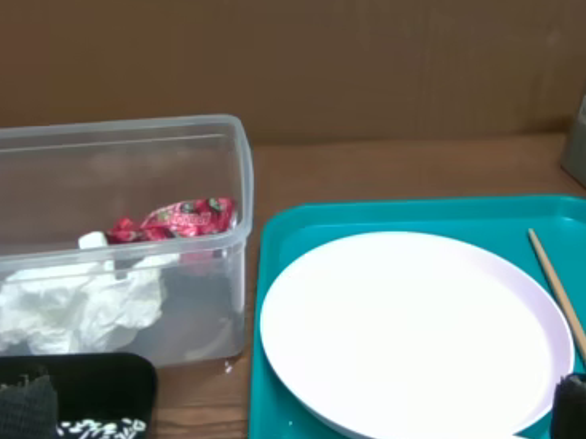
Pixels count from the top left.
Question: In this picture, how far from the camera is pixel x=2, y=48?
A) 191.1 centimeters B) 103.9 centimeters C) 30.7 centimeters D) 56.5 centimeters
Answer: D) 56.5 centimeters

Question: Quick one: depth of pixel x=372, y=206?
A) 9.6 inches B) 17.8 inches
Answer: B) 17.8 inches

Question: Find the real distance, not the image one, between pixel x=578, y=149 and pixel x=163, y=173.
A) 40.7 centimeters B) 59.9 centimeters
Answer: A) 40.7 centimeters

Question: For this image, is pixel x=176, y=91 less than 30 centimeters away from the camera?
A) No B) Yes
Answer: A) No

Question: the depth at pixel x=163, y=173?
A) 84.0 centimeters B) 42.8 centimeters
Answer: B) 42.8 centimeters

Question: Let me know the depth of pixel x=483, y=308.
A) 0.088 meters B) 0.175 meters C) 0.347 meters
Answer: C) 0.347 meters

